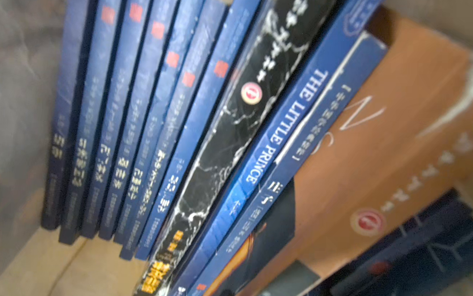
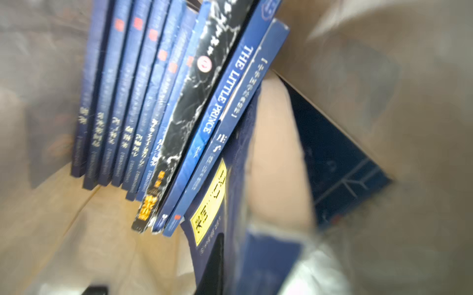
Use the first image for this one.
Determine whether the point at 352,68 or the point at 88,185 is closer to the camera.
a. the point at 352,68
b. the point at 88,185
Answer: a. the point at 352,68
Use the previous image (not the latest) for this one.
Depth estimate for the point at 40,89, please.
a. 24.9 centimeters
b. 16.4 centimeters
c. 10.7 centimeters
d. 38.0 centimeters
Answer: b. 16.4 centimeters
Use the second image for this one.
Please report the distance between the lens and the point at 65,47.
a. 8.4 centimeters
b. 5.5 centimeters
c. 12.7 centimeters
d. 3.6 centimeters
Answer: c. 12.7 centimeters
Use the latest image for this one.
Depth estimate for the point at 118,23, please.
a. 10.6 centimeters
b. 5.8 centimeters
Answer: a. 10.6 centimeters
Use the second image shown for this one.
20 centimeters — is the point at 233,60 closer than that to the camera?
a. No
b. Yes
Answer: b. Yes
